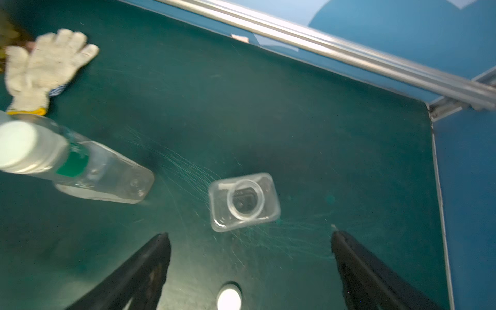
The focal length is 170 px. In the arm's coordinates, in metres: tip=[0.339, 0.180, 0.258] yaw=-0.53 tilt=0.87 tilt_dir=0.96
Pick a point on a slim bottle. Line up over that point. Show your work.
Slim bottle: at (47, 152)
Going straight down, the gripper lands at: (236, 230)
Error right in the picture ≈ -0.179 m
Error up in the picture ≈ 0.064 m
Picture right, in the arm's axes = (cos(yaw), sin(yaw)) = (cos(-0.53), sin(-0.53)) = (0.863, -0.506)
Picture up, in the arm's axes = (-sin(yaw), cos(yaw)) = (0.506, 0.863)
Move = error right × picture right + error up × picture up = -0.179 × (0.863, -0.506) + 0.064 × (0.506, 0.863) = (-0.122, 0.146) m
Target = tip + move = (0.339, 0.180) + (-0.122, 0.146) = (0.217, 0.326) m
Length of the move = √((-0.122)² + 0.146²) = 0.190 m
Already lined up (within 0.02 m)? 0.190 ≥ 0.02, so no
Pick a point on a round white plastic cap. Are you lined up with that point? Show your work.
Round white plastic cap: at (230, 294)
Going straight down, the gripper lands at: (236, 230)
Error right in the picture ≈ -0.009 m
Error up in the picture ≈ -0.088 m
Picture right, in the arm's axes = (cos(yaw), sin(yaw)) = (cos(-0.53), sin(-0.53)) = (0.863, -0.506)
Picture up, in the arm's axes = (-sin(yaw), cos(yaw)) = (0.506, 0.863)
Move = error right × picture right + error up × picture up = -0.009 × (0.863, -0.506) + (-0.088) × (0.506, 0.863) = (-0.052, -0.071) m
Target = tip + move = (0.339, 0.180) + (-0.052, -0.071) = (0.287, 0.109) m
Length of the move = √((-0.052)² + (-0.071)²) = 0.088 m
Lined up (within 0.02 m)? 0.088 ≥ 0.02, so no
